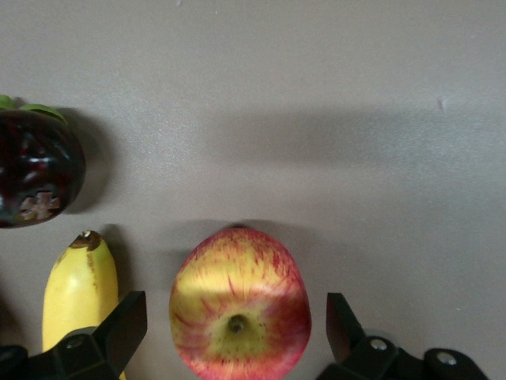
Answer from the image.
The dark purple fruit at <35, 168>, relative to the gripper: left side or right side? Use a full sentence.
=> The lateral correction needed for the dark purple fruit at <35, 168> is to the left.
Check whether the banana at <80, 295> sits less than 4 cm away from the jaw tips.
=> No.
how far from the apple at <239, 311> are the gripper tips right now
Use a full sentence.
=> Measured at the fingertips, my distance to the apple at <239, 311> is 1.3 in.
